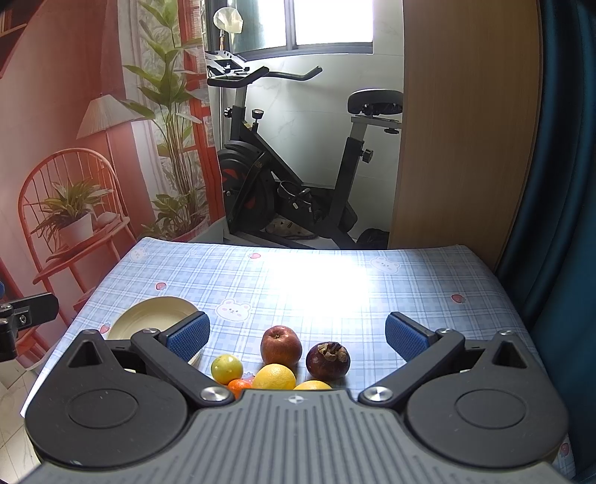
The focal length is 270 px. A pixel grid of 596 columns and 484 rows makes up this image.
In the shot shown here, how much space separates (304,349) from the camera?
0.416 meters

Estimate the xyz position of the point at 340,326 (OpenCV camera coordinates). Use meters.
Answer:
(0.077, 0.135, 0.449)

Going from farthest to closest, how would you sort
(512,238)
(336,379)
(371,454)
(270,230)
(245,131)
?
(270,230)
(245,131)
(512,238)
(336,379)
(371,454)

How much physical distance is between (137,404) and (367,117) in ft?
3.292

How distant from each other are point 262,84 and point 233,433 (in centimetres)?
156.7

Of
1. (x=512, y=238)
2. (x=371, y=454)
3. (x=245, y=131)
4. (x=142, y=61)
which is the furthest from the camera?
(x=245, y=131)

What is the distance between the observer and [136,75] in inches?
29.76

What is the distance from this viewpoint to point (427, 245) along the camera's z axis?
659 mm

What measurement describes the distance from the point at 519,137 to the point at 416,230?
0.353 m

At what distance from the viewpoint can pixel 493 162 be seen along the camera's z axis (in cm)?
46.6

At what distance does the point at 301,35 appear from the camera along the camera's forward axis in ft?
3.974

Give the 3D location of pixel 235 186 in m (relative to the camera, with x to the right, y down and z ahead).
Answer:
(-0.297, -0.301, 1.371)

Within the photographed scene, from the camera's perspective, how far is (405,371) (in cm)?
6.5

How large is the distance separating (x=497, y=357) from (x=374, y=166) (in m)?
1.310

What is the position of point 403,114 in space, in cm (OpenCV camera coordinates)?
(24.1, -29.1, 53.3)

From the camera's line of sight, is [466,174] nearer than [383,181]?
Yes

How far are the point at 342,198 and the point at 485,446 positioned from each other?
110.9 centimetres

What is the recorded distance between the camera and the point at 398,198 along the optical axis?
25.38 inches

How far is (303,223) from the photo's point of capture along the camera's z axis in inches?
50.77

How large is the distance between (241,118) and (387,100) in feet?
2.296

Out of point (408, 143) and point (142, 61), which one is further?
point (142, 61)

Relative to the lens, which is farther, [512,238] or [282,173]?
[282,173]

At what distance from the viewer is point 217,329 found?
0.456m
